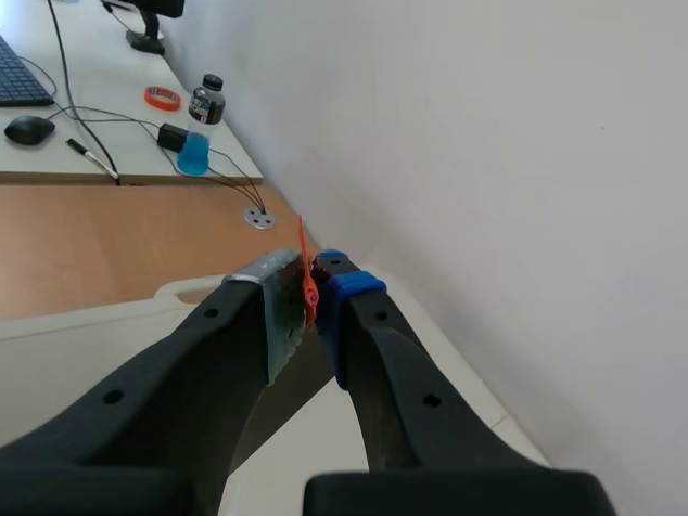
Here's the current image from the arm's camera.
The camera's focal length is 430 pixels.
Q1. Determine the distance from the surface at (269, 88) to the surface at (460, 49). (Unit: millimeters)
A1. ~539 millimeters

Q2. Locate a bottle and estimate the distance from the camera (millimeters).
A2. (198, 133), 943 millimeters

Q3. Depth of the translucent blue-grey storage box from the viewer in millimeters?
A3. Translucent blue-grey storage box not visible

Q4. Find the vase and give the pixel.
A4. Not in the image

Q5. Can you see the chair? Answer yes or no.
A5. No

Q6. which is nearer, the surface at (53, 195) or the surface at (236, 68)
A6. The surface at (53, 195)

